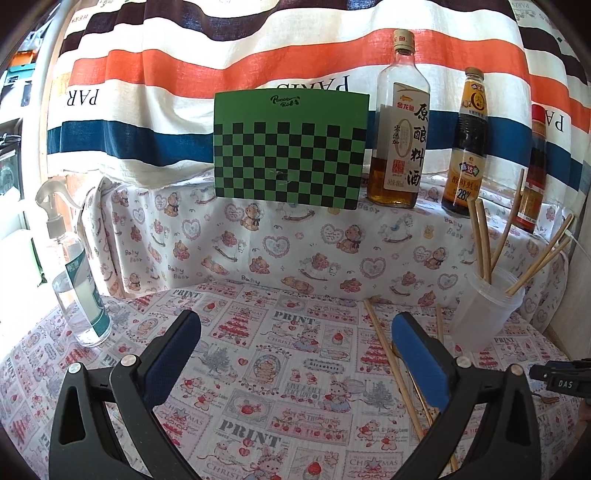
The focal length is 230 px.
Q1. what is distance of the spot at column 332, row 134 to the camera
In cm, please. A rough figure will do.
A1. I'd say 21 centimetres.

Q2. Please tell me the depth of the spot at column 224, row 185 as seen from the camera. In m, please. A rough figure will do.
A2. I'd say 0.26 metres.

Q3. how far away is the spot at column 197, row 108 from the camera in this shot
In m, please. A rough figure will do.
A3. I'd say 0.28 metres.

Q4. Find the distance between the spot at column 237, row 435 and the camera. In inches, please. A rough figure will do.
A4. It's roughly 6 inches from the lens.

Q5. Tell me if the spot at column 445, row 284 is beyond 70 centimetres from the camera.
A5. Nope.

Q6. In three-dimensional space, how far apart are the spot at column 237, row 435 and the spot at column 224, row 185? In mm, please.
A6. Close to 270 millimetres.

